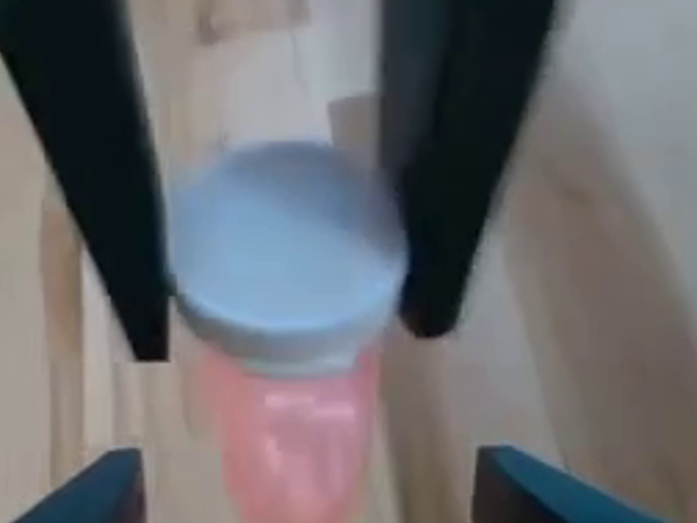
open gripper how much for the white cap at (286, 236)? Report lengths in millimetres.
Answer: Approximately 22 mm.
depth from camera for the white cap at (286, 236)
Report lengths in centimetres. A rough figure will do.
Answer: Depth: 8 cm.
